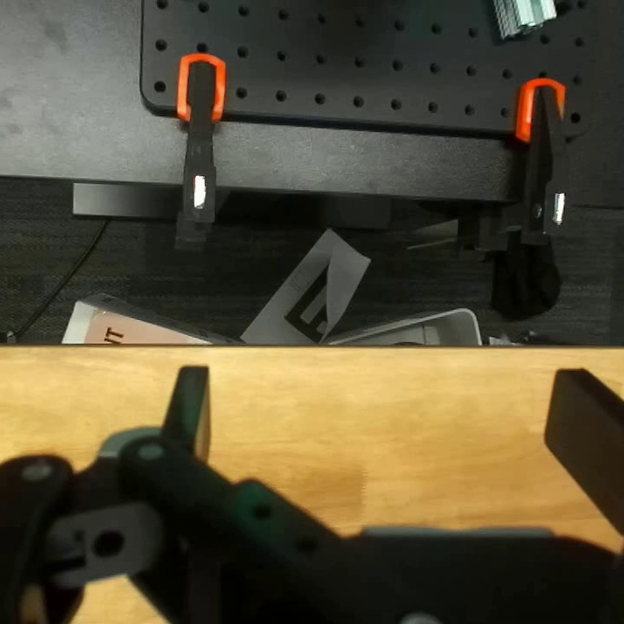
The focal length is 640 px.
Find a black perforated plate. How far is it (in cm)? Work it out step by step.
Location: (405, 66)
Edge pixels: (141, 67), (587, 67)
Size in pixels = 587 - 141 = 446 px
Real size ~ 35.5 cm
Depth = focal length * real size / size in pixels = 640 * 35.5 / 446 = 50.9 cm
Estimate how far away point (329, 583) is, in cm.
7.5
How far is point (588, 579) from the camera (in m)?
0.086
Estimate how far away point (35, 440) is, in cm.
47.9
